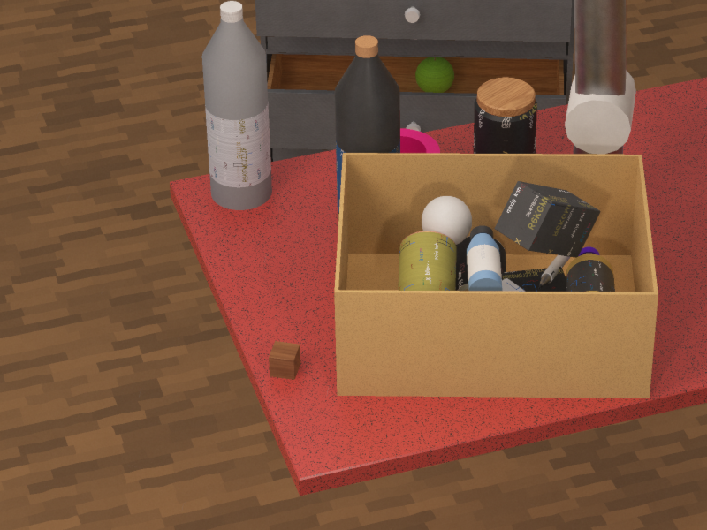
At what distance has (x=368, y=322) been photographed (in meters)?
2.889

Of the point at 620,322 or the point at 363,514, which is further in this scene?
the point at 363,514

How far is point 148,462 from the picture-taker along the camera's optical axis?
415.0cm

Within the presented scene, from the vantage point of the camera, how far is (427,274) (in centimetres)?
295.0

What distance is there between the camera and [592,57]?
306.9 cm

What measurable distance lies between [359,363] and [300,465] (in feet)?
0.520

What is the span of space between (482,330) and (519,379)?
0.094m

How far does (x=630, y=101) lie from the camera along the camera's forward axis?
3.131 metres

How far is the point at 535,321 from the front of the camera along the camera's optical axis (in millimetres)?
2879

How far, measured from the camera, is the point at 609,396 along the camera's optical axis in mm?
2951

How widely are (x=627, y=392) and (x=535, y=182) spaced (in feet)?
1.103

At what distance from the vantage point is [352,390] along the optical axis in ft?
9.708

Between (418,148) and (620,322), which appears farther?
(418,148)

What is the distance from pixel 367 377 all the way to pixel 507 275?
233 mm

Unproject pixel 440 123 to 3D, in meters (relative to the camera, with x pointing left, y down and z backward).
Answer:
(-0.164, -0.267, -4.346)

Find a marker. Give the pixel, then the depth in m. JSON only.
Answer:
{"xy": [552, 269], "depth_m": 3.019}

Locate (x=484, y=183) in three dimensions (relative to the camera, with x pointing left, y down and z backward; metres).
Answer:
(-0.177, -0.110, -3.114)

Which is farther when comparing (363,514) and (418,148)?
(363,514)
